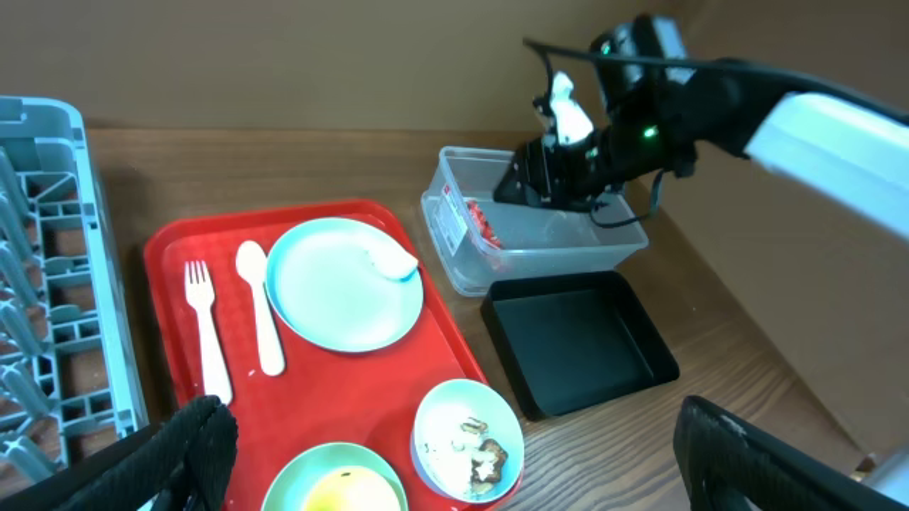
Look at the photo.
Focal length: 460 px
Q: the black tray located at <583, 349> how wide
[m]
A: Roughly 0.181 metres.
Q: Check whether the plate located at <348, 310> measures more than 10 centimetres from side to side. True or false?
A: True.
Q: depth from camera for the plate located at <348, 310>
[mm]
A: Roughly 531 millimetres.
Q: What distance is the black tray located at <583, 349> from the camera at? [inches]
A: Roughly 25.4 inches.
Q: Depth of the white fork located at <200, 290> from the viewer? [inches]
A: Roughly 18.5 inches.
